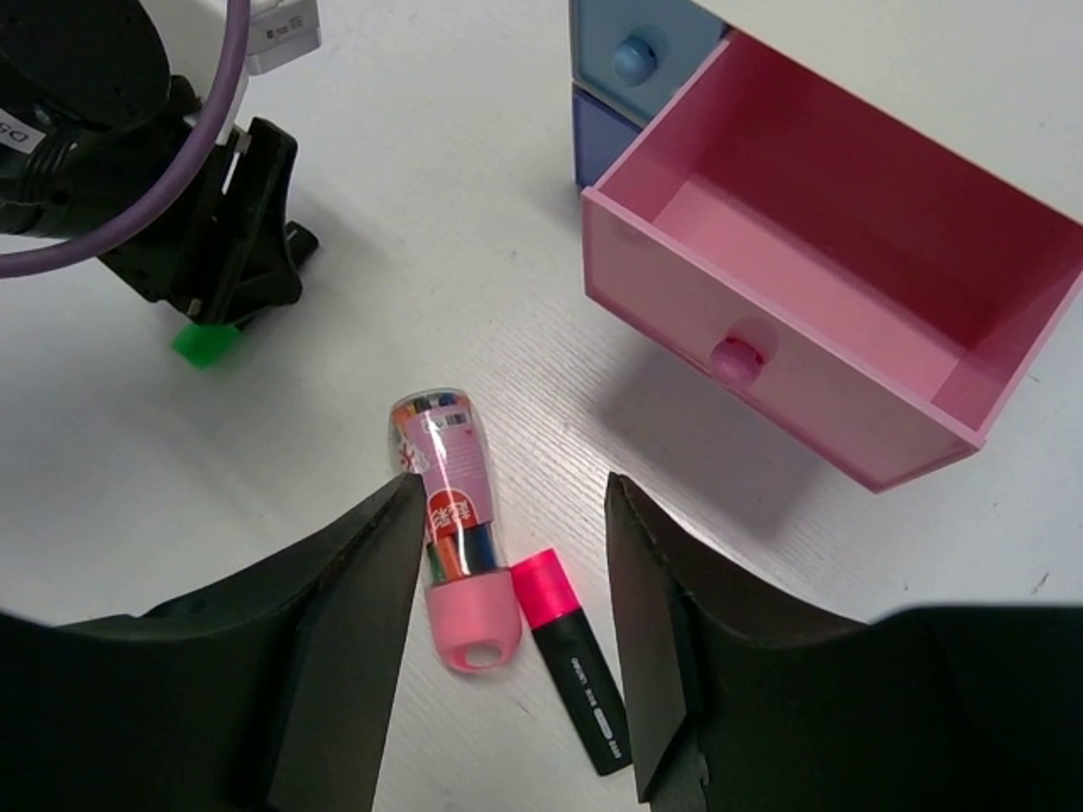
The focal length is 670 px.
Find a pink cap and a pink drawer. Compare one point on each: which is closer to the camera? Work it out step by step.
Pink cap: at (547, 599), depth ~ 32.2 cm
Pink drawer: at (870, 288), depth ~ 28.6 cm
Depths: 28.6 < 32.2
Answer: pink drawer
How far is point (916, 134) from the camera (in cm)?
24.2
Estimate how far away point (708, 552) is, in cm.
10.0
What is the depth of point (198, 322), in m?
0.318
